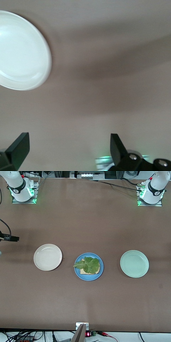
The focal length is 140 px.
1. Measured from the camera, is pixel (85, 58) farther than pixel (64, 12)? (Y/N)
Y
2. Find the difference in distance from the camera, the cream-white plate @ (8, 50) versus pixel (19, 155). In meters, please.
roughly 0.226 metres
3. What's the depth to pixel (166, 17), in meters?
roughly 0.297 metres
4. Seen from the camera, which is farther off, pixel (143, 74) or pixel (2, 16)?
pixel (143, 74)
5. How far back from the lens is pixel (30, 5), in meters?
roughly 0.297 metres
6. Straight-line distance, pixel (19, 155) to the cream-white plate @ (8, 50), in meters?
roughly 0.309 metres
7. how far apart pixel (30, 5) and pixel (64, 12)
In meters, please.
roughly 0.078 metres
